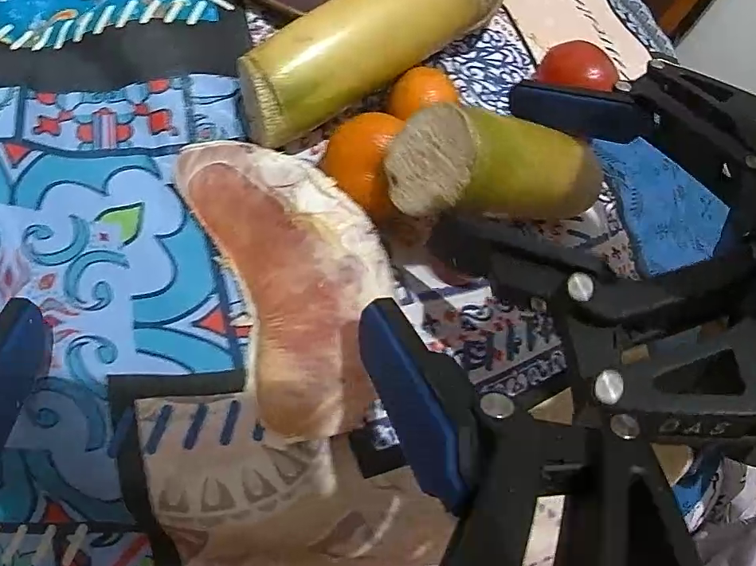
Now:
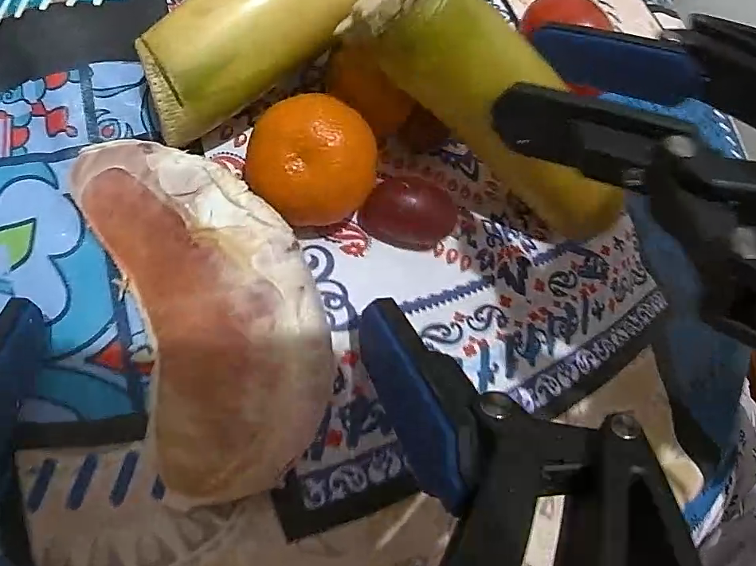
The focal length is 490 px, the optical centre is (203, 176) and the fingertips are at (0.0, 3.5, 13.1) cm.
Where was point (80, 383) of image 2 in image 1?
[188, 343]
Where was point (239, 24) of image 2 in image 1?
[331, 53]
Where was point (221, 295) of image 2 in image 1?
[315, 267]
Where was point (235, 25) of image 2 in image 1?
[328, 54]
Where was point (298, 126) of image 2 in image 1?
[367, 139]
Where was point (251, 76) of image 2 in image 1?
[333, 97]
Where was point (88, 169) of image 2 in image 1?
[194, 163]
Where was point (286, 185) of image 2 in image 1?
[361, 184]
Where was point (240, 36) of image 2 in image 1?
[332, 63]
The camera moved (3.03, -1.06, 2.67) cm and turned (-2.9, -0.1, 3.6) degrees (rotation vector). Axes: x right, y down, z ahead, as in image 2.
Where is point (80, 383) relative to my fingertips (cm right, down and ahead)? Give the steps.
In image 1: (188, 343)
Lens distortion: too large to triangulate
Depth ≈ 11.5 cm
Right of the camera ≈ -3.2 cm
Down from the camera ≈ 5.3 cm
From the fingertips = (right, down, depth) - fingertips = (-3.2, 5.3, 11.5) - (0.0, 3.5, 13.1) = (-3.2, 1.8, -1.6) cm
Between the fingers? maybe
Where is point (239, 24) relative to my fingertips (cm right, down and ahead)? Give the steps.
In image 1: (331, 53)
Lens distortion: small
Without the rotation = (331, 53) rotated by (2.9, 0.1, -3.6) degrees = (325, 18)
Parallax in x = 325 - 239 = 86 px
Pixels from centre = 325 - 203 = 122 px
Depth = (focal length × move right - pixels from centre × move ahead) / parallax = (490 × 3.03 - 122 × 2.67) / 86 = (1484.7 - 325.74) / 86 = 1158.96 / 86 = 13.5 cm
Right of the camera = (x - centre x) × depth / focal length = (239 - 203) × 13.5 / 490 = 1.0 cm
Down from the camera = (y - centre y) × depth / focal length = (24 - 176) × 13.5 / 490 = -4.2 cm
From the fingertips = (right, down, depth) - fingertips = (1.0, -4.2, 13.5) - (0.0, 3.5, 13.1) = (1.0, -7.7, 0.4) cm
Between the fingers? no
